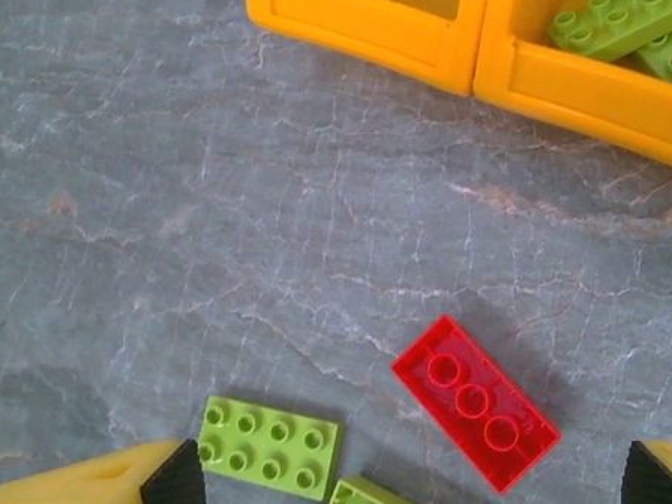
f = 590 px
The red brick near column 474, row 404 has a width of 0.032 m.
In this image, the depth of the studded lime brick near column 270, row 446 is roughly 0.253 m.
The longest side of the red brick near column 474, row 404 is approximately 0.063 m.
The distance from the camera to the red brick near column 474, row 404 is 0.228 m.
